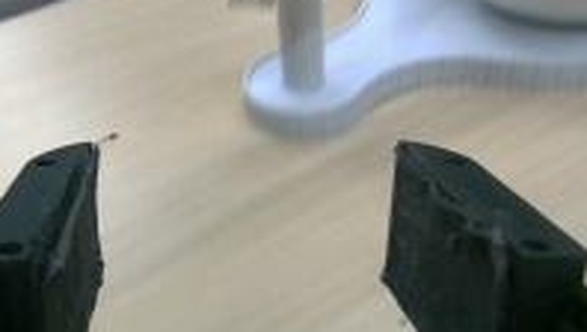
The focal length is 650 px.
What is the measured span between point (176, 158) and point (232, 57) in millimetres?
86

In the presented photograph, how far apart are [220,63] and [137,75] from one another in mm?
47

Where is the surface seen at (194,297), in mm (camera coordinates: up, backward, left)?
(-48, -234, 37)

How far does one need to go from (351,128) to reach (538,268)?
0.230 metres

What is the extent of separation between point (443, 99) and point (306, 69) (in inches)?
2.64

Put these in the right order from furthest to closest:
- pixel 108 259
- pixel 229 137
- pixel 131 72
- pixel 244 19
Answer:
pixel 244 19, pixel 131 72, pixel 229 137, pixel 108 259

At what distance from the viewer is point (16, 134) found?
0.313 metres

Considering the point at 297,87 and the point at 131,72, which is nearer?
the point at 297,87

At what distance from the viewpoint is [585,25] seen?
0.327m

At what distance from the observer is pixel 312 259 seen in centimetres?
24.6

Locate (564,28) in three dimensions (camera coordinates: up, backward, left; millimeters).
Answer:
(66, -327, -127)

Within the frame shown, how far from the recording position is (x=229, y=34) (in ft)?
1.233

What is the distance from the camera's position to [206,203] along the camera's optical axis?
10.63 inches

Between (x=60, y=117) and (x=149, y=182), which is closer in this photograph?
(x=149, y=182)

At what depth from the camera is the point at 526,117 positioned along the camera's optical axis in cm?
30.3

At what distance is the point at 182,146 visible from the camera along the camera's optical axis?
299mm

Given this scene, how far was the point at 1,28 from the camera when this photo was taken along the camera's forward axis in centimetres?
40.3
